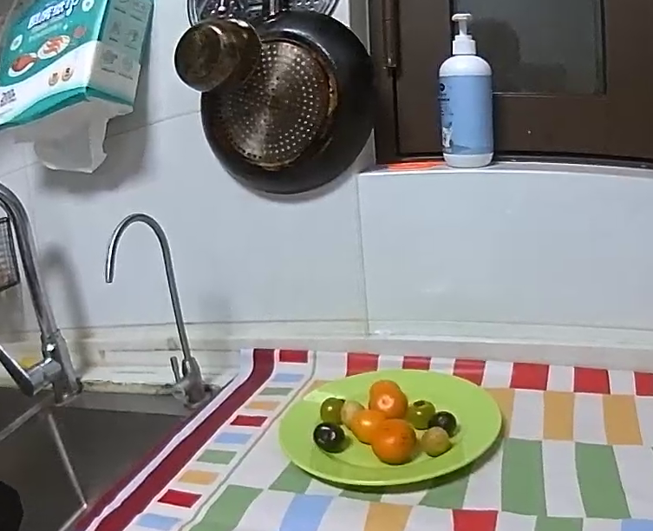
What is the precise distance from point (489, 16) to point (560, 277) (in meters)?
0.35

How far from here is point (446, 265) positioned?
623mm

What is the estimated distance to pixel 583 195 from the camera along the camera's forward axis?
21.51 inches

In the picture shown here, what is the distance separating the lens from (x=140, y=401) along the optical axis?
2.344 ft

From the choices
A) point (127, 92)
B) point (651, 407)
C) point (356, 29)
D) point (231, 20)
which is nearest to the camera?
point (651, 407)

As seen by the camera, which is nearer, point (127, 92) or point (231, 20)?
point (231, 20)

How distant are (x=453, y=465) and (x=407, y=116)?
1.434 ft

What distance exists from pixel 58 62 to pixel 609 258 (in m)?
0.73

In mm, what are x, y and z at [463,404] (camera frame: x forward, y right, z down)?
(524, 141, 143)

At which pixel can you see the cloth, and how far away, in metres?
(603,500), 0.358 metres

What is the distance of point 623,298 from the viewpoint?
21.77 inches

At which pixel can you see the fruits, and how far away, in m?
(387,424), 0.459 m

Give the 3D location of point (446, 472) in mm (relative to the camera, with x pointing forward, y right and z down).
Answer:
(405, 96, 169)

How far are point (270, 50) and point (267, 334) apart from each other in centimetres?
36.9

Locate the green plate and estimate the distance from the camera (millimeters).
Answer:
[473,453], 426 millimeters

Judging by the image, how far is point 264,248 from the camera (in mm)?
701

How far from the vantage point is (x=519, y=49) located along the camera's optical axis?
0.61 meters

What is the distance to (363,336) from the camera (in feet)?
2.21

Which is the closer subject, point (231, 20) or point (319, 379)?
point (231, 20)

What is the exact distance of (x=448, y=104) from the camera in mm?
585
